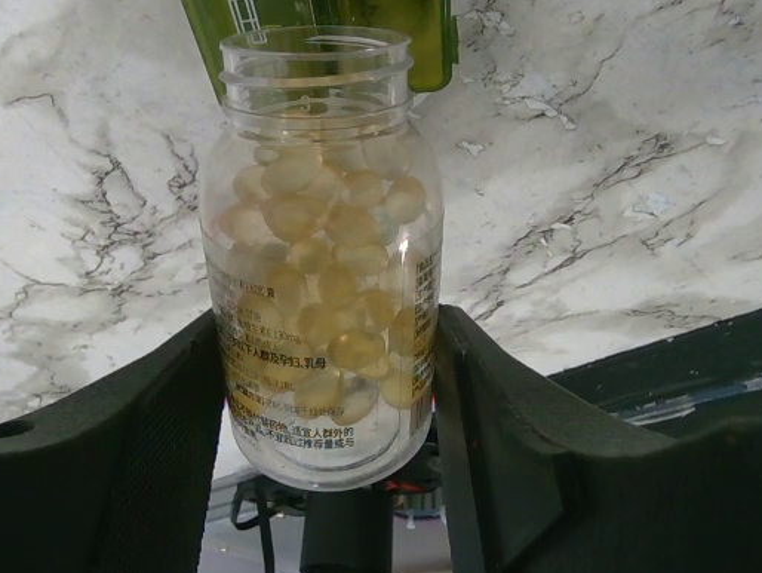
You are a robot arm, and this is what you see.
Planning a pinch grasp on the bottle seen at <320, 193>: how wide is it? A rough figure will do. Maybe 5 cm.
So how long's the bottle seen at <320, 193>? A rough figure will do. 9 cm.
